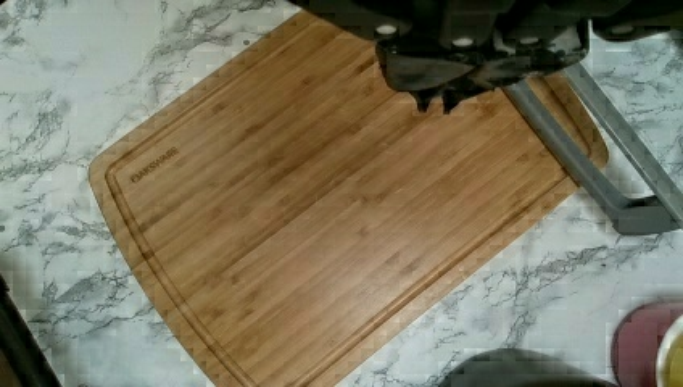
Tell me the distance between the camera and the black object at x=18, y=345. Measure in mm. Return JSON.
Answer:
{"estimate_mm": 394}
